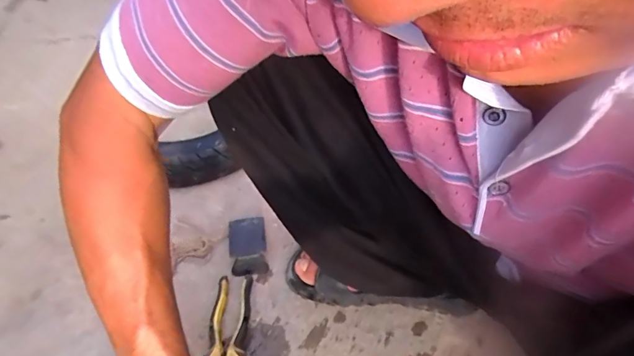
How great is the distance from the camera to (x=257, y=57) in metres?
0.291

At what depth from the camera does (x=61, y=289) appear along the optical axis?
2.238ft

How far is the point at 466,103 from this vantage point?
237 millimetres

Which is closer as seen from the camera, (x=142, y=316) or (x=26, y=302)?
(x=142, y=316)

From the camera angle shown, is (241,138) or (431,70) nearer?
(431,70)

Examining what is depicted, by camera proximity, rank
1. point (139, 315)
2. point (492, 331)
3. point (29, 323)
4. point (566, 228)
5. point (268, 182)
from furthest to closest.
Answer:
1. point (29, 323)
2. point (492, 331)
3. point (268, 182)
4. point (139, 315)
5. point (566, 228)

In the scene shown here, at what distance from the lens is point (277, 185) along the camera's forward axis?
42.0 cm

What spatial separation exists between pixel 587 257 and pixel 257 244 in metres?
0.516

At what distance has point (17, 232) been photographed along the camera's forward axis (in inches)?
31.01

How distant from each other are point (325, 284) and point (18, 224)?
623 mm

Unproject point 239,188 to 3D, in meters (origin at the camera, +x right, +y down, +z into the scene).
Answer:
(-0.146, 0.019, 0.796)

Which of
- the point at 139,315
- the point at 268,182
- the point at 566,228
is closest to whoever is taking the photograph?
the point at 566,228

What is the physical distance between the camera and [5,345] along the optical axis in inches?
24.13

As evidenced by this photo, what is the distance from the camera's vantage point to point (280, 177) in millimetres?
405

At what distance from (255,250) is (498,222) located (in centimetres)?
46.9

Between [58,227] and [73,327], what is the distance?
9.69 inches

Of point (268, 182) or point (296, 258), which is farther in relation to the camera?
point (296, 258)

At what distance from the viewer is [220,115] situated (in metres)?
0.353

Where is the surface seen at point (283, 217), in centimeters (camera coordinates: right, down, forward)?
(-3.8, 4.5, 47.6)

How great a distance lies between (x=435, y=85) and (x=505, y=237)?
0.107 metres

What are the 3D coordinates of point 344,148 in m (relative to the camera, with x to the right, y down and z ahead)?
(0.023, -0.025, 0.351)

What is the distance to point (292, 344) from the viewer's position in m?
0.584

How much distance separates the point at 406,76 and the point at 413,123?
33 mm
